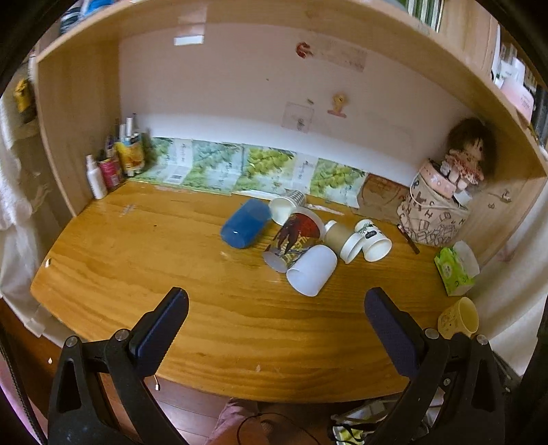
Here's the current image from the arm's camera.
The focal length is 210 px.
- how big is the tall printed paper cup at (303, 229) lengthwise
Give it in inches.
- About 5.3 inches
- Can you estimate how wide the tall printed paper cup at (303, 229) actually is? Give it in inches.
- About 2.5 inches
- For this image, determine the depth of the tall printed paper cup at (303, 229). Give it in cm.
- About 39.3 centimeters
